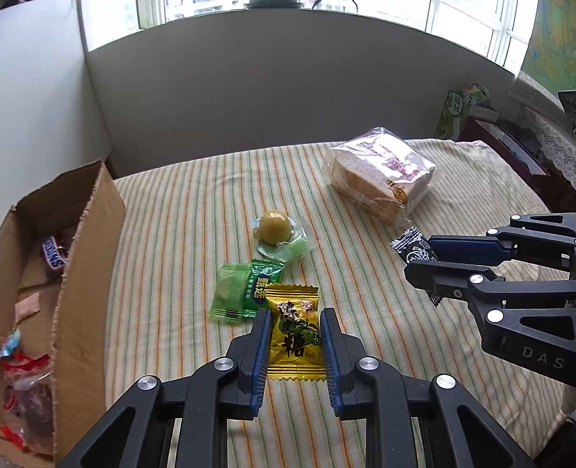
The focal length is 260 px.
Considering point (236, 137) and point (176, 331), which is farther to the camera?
point (236, 137)

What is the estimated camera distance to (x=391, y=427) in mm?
46

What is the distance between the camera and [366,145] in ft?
0.764

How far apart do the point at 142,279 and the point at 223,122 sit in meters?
0.588

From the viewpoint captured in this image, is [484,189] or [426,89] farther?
[426,89]

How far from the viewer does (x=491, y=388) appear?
11.7 centimetres

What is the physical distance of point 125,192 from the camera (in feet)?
0.824

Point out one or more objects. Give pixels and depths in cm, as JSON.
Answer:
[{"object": "striped tablecloth", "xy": [184, 207], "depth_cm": 23.4}, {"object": "small yellow candy packet", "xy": [295, 334], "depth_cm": 10.9}, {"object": "open brown cardboard box", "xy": [86, 240], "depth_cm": 14.2}, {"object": "flat green packet", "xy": [240, 288], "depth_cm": 17.4}]

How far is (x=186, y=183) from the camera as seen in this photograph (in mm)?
258

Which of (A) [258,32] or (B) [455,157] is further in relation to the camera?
(A) [258,32]

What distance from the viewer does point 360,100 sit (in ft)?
2.218

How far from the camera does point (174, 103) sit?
0.568m

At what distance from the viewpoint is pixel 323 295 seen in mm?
178

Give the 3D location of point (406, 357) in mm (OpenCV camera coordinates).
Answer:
(79, 82, 143)

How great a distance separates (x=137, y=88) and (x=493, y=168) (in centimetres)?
79.0

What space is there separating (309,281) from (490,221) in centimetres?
23.4

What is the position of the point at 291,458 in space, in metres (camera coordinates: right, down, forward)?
(0.001, 0.126, 0.103)

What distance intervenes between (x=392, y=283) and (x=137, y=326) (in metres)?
0.196
